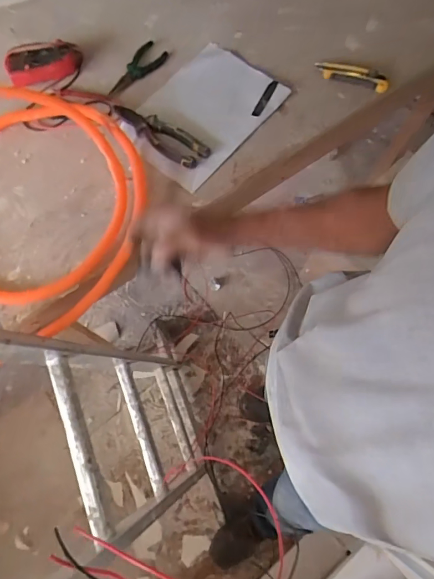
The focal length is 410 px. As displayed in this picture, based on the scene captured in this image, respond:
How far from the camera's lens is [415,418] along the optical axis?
31.7 cm

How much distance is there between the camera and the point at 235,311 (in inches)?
59.58

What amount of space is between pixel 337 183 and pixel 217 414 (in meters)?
0.99

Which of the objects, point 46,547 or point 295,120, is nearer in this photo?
point 295,120

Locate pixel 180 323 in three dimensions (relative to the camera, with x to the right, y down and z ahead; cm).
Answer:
(-12.7, 11.8, 145.6)

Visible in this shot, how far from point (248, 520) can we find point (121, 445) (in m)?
0.46

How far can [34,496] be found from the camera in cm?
131.2

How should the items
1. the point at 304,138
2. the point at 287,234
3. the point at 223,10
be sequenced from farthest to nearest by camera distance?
the point at 223,10
the point at 304,138
the point at 287,234

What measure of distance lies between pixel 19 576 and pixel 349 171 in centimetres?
175.3

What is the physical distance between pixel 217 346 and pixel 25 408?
0.66m

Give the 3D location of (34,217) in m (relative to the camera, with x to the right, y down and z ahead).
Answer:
(-0.329, -0.130, 0.738)

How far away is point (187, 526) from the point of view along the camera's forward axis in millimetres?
1294

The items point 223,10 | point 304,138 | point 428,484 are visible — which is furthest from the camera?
point 223,10

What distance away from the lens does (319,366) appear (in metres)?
0.47

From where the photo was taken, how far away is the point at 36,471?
1.32 metres

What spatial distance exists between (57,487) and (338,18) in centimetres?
152.3

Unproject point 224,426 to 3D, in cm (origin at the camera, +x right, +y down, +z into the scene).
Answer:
(2.4, 45.7, 139.3)

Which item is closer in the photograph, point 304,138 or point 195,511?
point 304,138

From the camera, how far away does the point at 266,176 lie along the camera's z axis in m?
0.80

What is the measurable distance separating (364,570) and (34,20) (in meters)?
1.37

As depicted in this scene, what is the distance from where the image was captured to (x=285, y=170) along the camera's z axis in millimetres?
832

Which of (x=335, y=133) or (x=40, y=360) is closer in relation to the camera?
(x=40, y=360)

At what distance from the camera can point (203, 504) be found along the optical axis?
4.366ft
